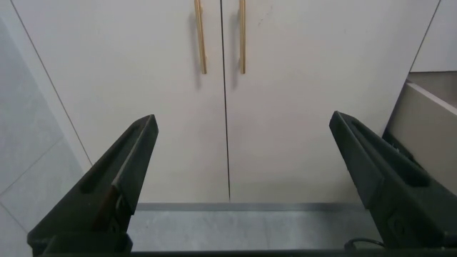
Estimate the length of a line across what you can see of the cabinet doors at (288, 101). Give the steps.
True size ≈ 39.2 cm
Edge pixels: (226, 101), (395, 101)
Size in pixels = 395 − 226 = 169 px
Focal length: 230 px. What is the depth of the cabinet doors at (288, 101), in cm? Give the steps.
Depth = focal length × true size ÷ size in pixels = 230 × 39.2 ÷ 169 = 53.3 cm
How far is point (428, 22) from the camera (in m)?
0.433
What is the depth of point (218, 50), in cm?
46.1
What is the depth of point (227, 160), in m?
0.640
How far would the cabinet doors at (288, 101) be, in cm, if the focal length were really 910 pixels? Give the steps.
Depth = focal length × true size ÷ size in pixels = 910 × 39.2 ÷ 169 = 211.1 cm
